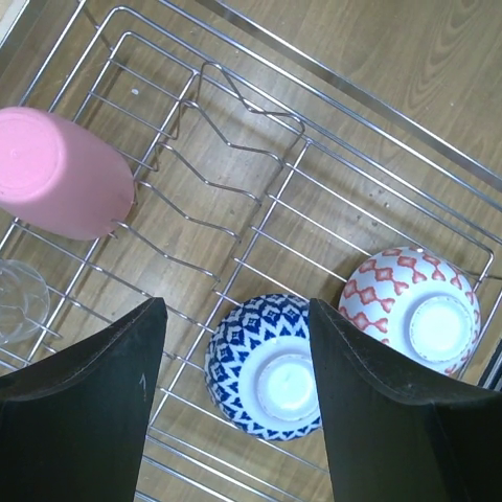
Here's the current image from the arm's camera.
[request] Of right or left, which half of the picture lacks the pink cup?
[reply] Right
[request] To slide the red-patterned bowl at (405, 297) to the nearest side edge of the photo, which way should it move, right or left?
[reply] Right
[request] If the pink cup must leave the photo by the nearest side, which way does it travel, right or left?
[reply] Left
